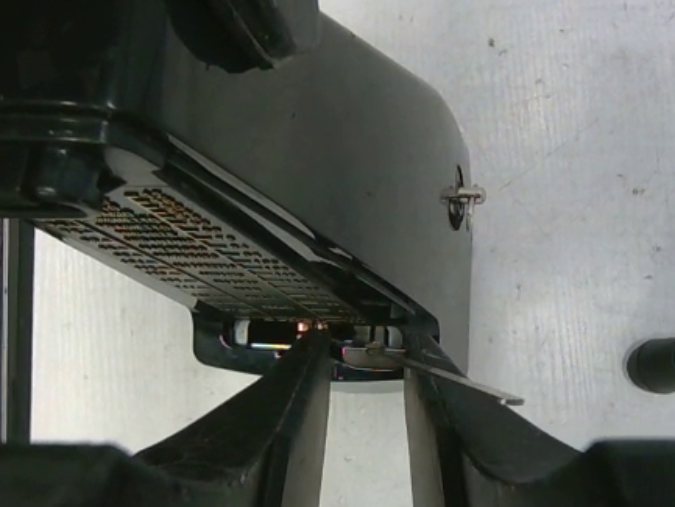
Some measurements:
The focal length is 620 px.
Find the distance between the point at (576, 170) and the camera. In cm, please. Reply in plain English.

I'd say 24.1 cm.

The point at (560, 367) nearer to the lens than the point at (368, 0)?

Yes

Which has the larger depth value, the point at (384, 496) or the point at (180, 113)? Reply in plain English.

The point at (384, 496) is further.

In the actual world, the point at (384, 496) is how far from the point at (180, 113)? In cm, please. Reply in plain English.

They're about 20.8 cm apart.

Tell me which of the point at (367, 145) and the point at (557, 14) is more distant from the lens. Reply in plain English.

The point at (557, 14) is more distant.

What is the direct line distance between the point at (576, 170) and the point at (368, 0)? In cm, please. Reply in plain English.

Straight line: 11.7 cm.

